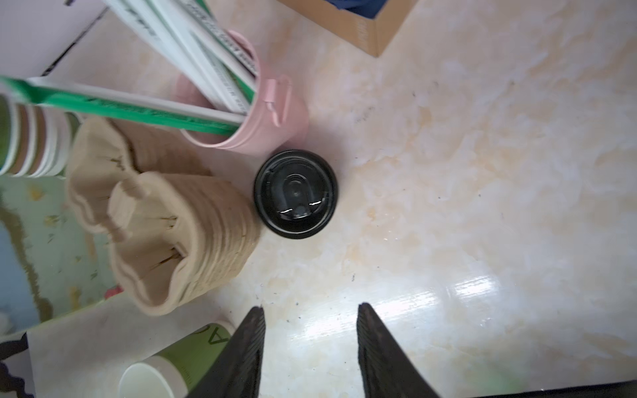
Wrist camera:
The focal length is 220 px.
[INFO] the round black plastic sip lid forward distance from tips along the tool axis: 17.0 cm
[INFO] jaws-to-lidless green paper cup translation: left by 13.4 cm, down by 16.2 cm, forward by 5.8 cm
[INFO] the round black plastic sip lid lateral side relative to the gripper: left
